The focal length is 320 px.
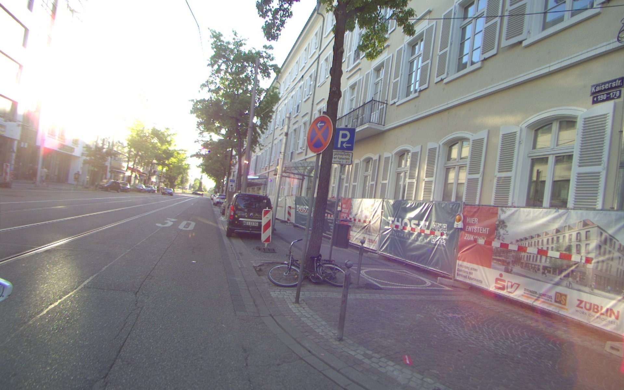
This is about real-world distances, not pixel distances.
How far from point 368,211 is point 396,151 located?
243 centimetres

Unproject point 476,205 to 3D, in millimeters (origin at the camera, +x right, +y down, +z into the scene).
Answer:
(4151, 47, 8143)

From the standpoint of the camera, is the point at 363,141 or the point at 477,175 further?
the point at 363,141

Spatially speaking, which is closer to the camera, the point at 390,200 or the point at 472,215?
the point at 472,215

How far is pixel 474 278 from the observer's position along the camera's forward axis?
7.28 meters

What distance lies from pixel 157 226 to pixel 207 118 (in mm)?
11094

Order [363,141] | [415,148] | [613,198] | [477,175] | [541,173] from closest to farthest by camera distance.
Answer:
[613,198] < [541,173] < [477,175] < [415,148] < [363,141]

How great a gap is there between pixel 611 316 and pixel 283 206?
69.3 feet

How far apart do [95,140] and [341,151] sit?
2018 inches

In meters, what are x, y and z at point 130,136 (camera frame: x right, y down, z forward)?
(-30.22, -10.73, 52.89)

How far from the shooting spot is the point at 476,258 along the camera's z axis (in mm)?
7281

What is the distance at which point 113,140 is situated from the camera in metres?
55.2

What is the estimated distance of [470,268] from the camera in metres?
7.41

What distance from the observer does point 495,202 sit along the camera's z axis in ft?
25.1

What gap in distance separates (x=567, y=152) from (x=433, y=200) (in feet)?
12.3

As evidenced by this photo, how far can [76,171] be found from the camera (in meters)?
42.4

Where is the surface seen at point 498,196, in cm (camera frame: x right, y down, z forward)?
(438, -16, 760)

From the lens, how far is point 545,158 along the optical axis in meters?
6.87

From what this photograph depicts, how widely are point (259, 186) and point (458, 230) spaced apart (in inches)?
1384

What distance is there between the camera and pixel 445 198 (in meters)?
9.71

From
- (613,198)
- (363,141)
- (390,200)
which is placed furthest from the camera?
(363,141)

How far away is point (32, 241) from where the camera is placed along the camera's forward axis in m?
7.12

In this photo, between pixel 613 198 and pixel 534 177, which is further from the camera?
pixel 534 177
